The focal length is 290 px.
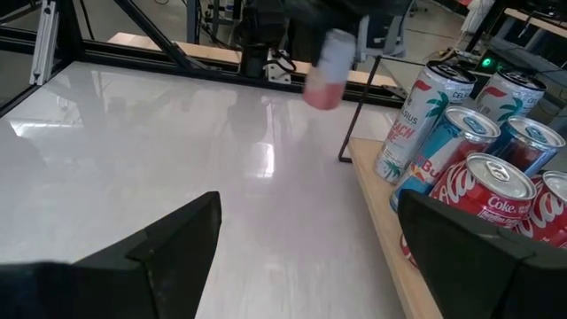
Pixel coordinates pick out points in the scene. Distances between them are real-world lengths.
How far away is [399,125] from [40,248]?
16.19 inches

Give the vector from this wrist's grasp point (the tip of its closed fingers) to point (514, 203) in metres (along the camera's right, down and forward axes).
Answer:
(0.165, 0.015, 0.105)

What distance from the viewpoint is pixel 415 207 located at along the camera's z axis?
0.308 ft

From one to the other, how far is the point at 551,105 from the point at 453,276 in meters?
3.95

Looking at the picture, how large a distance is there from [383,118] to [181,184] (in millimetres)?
448

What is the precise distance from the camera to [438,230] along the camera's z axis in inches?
3.24

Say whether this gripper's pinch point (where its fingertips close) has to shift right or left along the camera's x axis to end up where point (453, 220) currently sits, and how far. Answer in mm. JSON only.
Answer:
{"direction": "right", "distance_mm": 36}

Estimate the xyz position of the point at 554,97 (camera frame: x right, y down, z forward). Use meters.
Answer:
(2.701, -0.609, 2.823)

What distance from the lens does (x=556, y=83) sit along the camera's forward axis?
277.3 cm

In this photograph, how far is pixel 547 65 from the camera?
9.921 ft

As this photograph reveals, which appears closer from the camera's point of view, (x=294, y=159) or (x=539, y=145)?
(x=539, y=145)

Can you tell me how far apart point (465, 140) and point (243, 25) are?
0.47 meters

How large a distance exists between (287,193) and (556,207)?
27.5 cm

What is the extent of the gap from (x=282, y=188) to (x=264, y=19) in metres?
0.33

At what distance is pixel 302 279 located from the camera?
31.0 centimetres

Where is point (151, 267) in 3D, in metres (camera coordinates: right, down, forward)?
(-0.027, 0.022, 0.059)

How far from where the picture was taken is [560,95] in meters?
2.77

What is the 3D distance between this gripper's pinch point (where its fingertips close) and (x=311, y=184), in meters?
0.32

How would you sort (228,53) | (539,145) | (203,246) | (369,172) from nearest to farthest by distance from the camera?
(203,246)
(539,145)
(369,172)
(228,53)

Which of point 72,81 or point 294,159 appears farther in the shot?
point 72,81

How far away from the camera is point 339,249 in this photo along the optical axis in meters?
0.35

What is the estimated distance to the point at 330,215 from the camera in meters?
0.39

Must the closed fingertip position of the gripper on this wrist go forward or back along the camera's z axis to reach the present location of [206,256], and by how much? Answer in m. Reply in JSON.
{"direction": "back", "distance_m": 0.018}

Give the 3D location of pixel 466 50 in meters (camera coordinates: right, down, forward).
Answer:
(2.353, -1.394, 3.627)

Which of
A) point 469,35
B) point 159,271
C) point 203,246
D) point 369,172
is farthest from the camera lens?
point 469,35

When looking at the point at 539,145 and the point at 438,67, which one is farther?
the point at 438,67

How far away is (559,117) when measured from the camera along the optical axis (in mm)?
2715
